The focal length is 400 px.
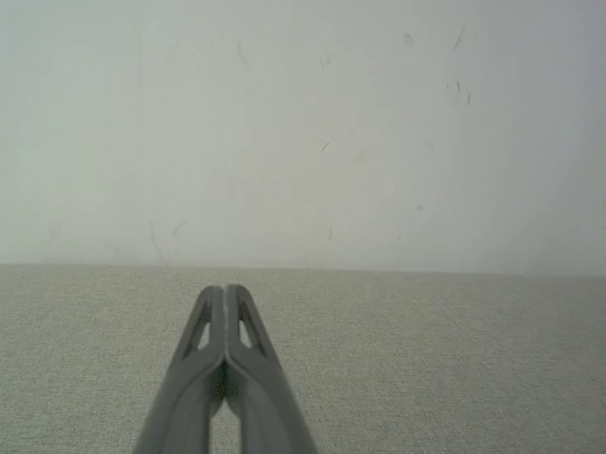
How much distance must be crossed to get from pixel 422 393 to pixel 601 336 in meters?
0.198

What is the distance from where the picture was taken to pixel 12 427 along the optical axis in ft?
0.707

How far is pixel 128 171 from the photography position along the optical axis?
527 mm

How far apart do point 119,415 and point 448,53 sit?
1.818ft

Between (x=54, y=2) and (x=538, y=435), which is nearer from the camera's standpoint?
(x=538, y=435)

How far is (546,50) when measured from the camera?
1.877ft

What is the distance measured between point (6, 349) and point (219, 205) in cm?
34.4

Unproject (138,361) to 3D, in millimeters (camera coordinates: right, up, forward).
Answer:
(-120, -99, 274)

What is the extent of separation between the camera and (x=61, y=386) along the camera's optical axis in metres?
0.248

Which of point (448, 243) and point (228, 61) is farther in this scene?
point (448, 243)

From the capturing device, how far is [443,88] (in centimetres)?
56.9

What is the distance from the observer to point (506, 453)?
252mm

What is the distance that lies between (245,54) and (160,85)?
4.51 inches

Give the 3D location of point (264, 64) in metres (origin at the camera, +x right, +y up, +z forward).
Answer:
(-0.050, 0.205, 0.506)

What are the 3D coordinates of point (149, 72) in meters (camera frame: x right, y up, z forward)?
(-0.192, 0.195, 0.480)

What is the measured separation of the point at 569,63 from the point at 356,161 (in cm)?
30.6

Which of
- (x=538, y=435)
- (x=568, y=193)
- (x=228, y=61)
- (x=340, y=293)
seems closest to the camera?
(x=538, y=435)

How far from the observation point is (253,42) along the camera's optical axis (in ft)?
1.616

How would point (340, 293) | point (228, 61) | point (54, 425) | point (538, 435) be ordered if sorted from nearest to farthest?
1. point (54, 425)
2. point (538, 435)
3. point (340, 293)
4. point (228, 61)

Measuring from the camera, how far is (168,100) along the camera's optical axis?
0.499 m

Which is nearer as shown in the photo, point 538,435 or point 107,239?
point 538,435

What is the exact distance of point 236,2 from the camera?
0.469m

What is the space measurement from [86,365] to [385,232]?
486 millimetres
